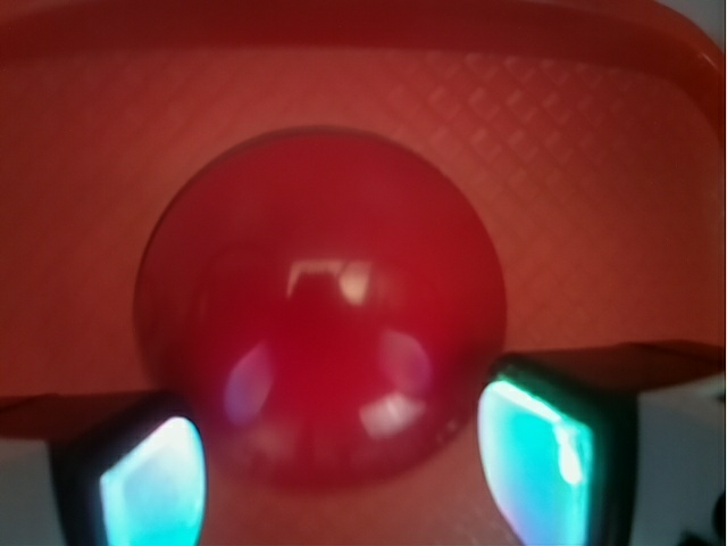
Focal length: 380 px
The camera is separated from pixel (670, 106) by 0.109 m.
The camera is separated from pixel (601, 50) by 0.103 m.
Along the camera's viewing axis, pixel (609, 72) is 0.106 m out.
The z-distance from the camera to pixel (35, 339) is 0.097 m.
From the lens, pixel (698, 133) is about 0.111 m away.
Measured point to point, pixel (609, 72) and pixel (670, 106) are 0.026 m apart.
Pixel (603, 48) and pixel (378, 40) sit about 0.068 m from each other.
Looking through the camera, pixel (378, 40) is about 0.098 m away.
